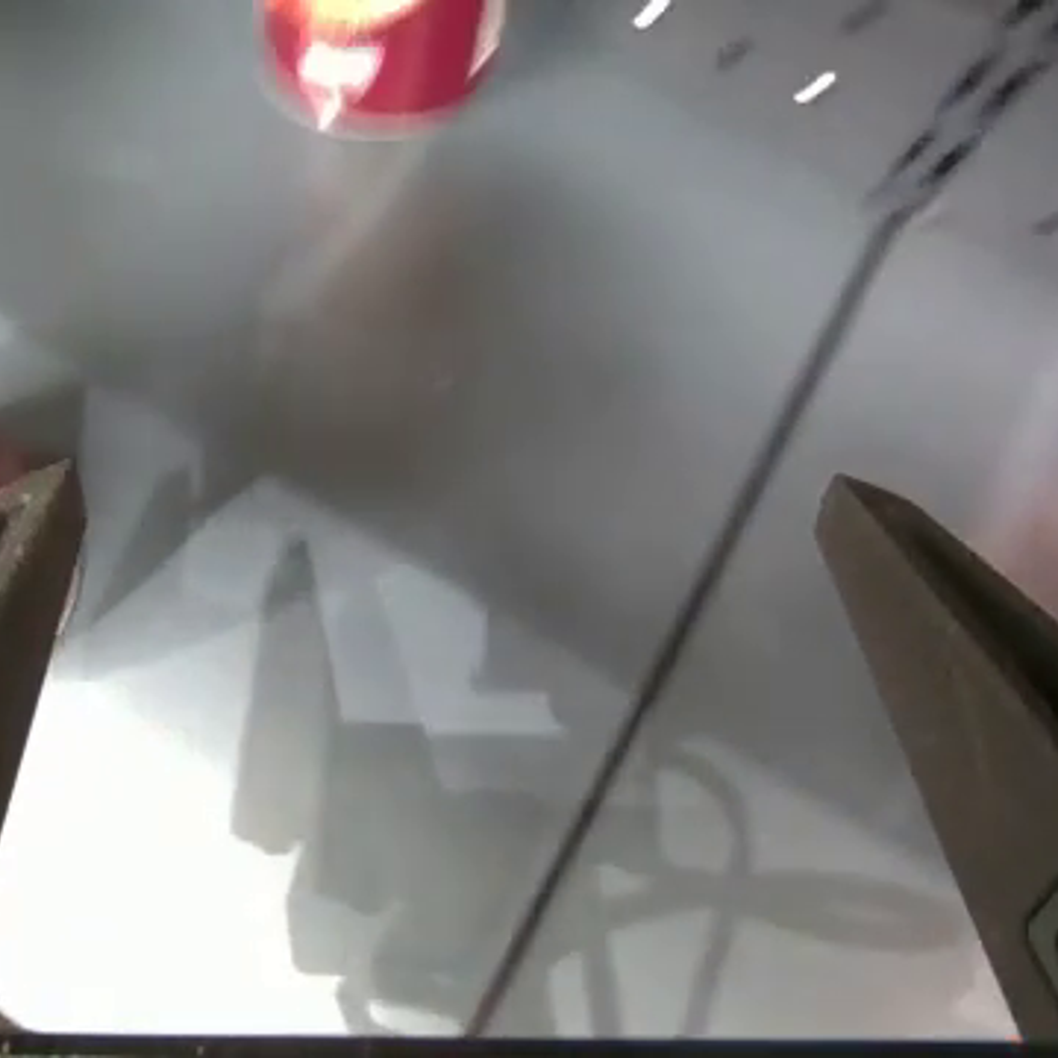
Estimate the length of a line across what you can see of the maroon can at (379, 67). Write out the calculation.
Real size ~ 6.3 cm
Edges: (271, 67), (486, 67)
Apparent size = 486 - 271 = 215 px
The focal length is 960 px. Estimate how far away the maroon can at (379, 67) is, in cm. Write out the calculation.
Depth = focal length * real size / apparent size = 960 * 6.3 / 215 = 28.1 cm
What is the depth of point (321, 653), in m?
0.233
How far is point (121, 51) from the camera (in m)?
0.306
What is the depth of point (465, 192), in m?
0.284
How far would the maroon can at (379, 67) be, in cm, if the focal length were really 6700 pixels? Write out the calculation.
Depth = focal length * real size / apparent size = 6700 * 6.3 / 215 = 196.3 cm
